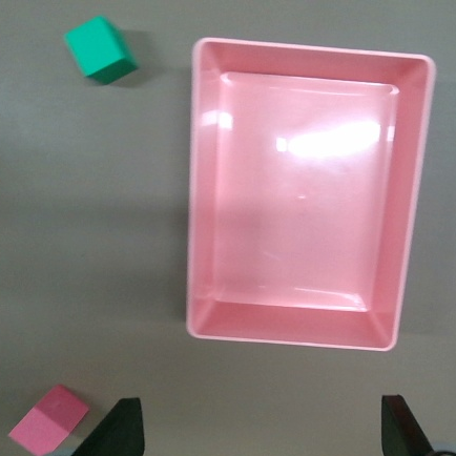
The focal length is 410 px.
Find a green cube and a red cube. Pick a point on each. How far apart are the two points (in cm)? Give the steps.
Green cube: at (101, 49), depth ~ 44.3 cm
Red cube: at (47, 418), depth ~ 54.2 cm
Gap in the image plane ~ 46.2 cm
Depth gap = 54.2 - 44.3 = 9.9 cm
Distance = sqrt(gap in the image plane**2 + depth gap**2) = sqrt(46.2**2 + 9.9**2) = 47.2 cm
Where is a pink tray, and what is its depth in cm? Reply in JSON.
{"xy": [411, 199], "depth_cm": 43.9}
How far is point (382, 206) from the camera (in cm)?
52.9
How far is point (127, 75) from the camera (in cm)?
49.8
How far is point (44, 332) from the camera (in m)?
0.58
